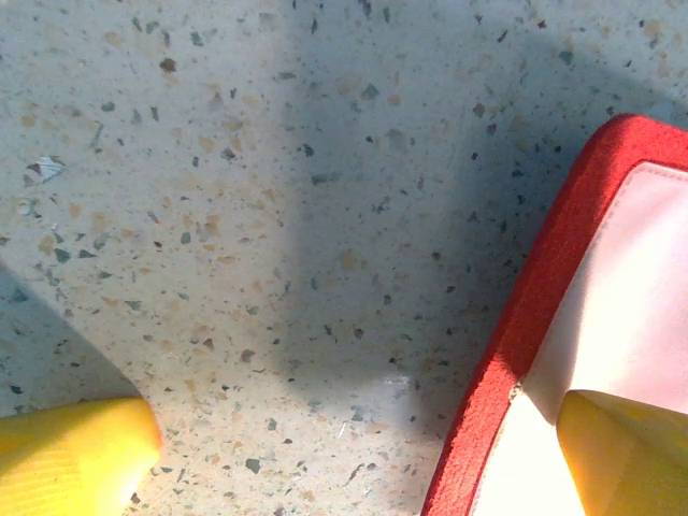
To point right at the red cover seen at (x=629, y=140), I need to shift 5 cm to the right and 6 cm up.
Along the camera's viewing axis, the red cover is 8 cm out.
